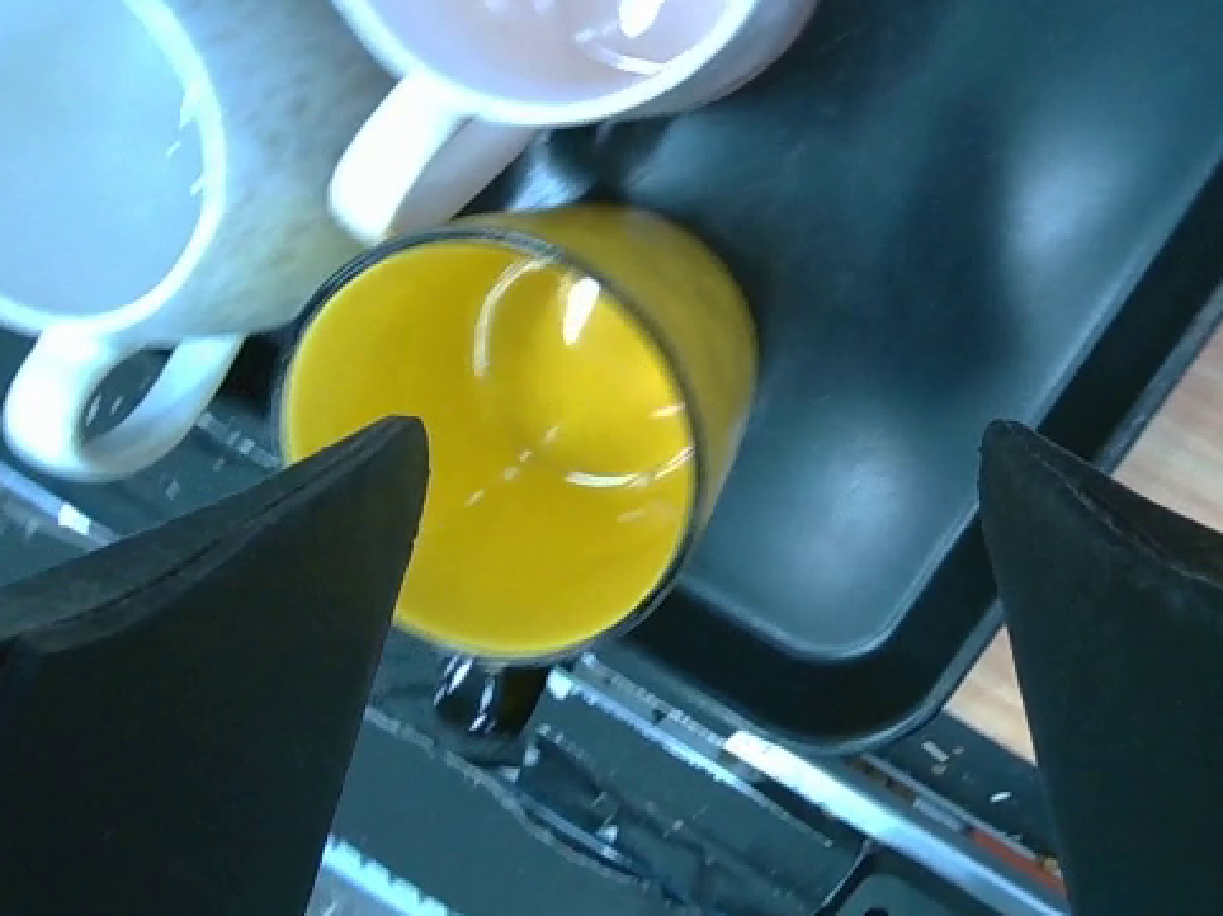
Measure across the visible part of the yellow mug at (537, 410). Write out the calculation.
Actual size ≈ 8.1 cm
Opposite edges: (418, 234), (661, 593)
Apparent size = sqrt((661 - 418)^2 + (593 - 234)^2) = 434 px
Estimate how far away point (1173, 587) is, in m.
0.085
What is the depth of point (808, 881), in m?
0.298
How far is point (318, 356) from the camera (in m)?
0.198
